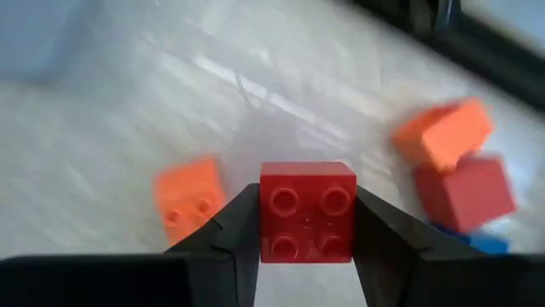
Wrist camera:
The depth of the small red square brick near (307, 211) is 8.8 cm.
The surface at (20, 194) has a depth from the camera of 15.8 cm.
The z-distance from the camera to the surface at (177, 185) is 14.0 cm.
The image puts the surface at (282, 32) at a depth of 15.4 cm.
